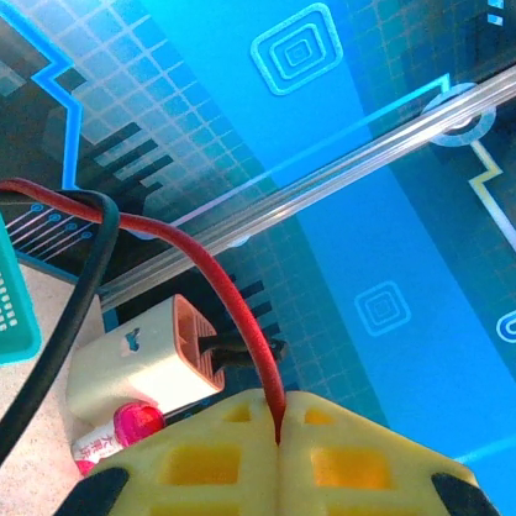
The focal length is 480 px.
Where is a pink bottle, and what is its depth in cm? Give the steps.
Location: (138, 420)
Edge pixels: (74, 458), (156, 408)
Apparent size = sqrt((156 - 74)**2 + (458 - 408)**2) = 96 px
True size ~ 12.9 cm
Depth = focal length * true size / apparent size = 480 * 12.9 / 96 = 64.5 cm
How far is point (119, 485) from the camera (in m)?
0.06
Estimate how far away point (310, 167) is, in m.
0.87
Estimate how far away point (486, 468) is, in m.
0.65
